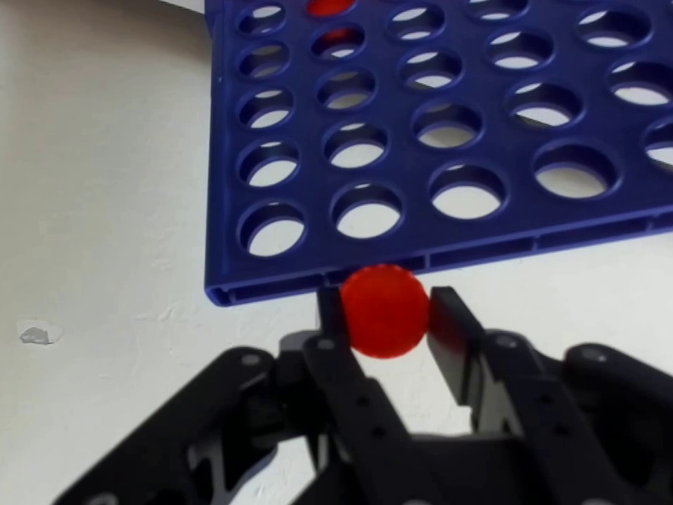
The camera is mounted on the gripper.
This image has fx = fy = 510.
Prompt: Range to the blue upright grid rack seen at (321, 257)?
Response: 17.5cm

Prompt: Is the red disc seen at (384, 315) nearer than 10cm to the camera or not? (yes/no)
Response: no

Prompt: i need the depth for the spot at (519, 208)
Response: 17.2cm

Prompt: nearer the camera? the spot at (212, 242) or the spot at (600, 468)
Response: the spot at (600, 468)

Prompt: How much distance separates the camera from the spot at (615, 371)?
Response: 11.7cm

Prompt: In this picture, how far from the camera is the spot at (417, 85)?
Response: 21.1cm

